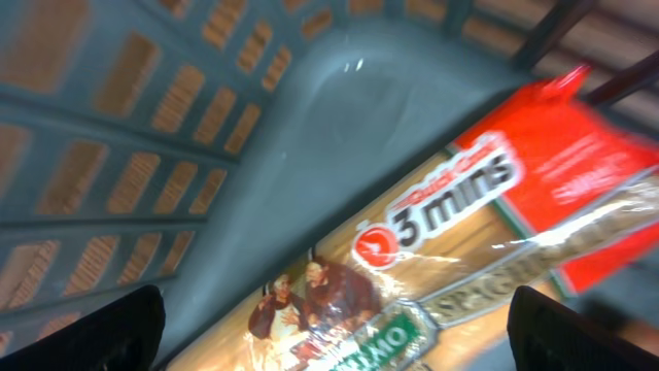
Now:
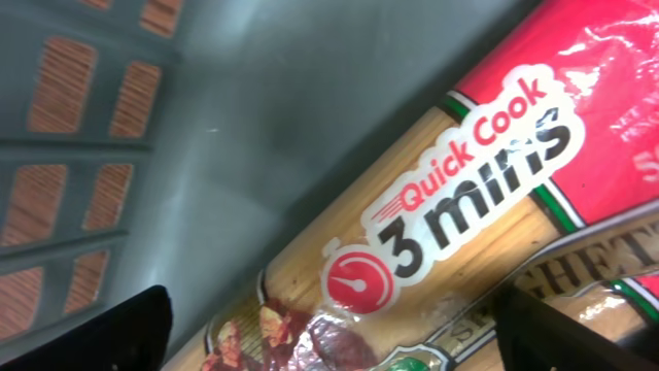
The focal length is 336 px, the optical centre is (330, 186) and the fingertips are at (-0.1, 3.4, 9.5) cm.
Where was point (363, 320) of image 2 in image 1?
[375, 272]
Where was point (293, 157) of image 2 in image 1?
[333, 180]
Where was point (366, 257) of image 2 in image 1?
[383, 230]
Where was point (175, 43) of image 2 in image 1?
[273, 96]
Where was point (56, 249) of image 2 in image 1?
[170, 223]
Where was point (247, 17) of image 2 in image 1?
[319, 86]
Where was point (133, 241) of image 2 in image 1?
[209, 228]
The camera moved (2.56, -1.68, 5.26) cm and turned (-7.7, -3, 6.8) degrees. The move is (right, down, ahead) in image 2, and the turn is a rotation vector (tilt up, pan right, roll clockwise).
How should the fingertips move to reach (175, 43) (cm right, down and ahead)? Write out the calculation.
Match in image 1: (273, 96)
Lens distortion: small
Without the rotation = (273, 96) rotated by (7.7, 3, -6.8) degrees = (275, 53)
Disparity in x = 275 - 175 = 100 px
Pixels from centre = 275 - 330 = -55 px
Depth = (focal length · move right - pixels from centre · move ahead) / disparity = (336 · 2.56 - (-55) · 5.26) / 100 = (860.16 - (-289.3)) / 100 = 1149.46 / 100 = 11.5 cm
Right of the camera = (x - centre x) · depth / focal length = (175 - 330) · 11.5 / 336 = -5.3 cm
Down from the camera = (y - centre y) · depth / focal length = (43 - 186) · 11.5 / 336 = -4.9 cm
From the fingertips = (right, down, depth) - fingertips = (-5.3, -4.9, 11.5) - (-0.1, 3.4, 9.5) = (-5.2, -8.3, 2.0) cm
Between the fingers? no
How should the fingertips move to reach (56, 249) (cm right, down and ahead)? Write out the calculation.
Match in image 1: (170, 223)
Lens distortion: small
Without the rotation = (170, 223) rotated by (7.7, 3, -6.8) degrees = (195, 195)
Disparity in x = 195 - 56 = 139 px
Pixels from centre = 195 - 330 = -135 px
Depth = (focal length · move right - pixels from centre · move ahead) / disparity = (336 · 2.56 - (-135) · 5.26) / 139 = (860.16 - (-710.1)) / 139 = 1570.26 / 139 = 11.3 cm
Right of the camera ≈ -9.4 cm
Down from the camera ≈ 2.2 cm
From the fingertips = (right, down, depth) - fingertips = (-9.4, 2.2, 11.3) - (-0.1, 3.4, 9.5) = (-9.3, -1.2, 1.8) cm
Between the fingers? no
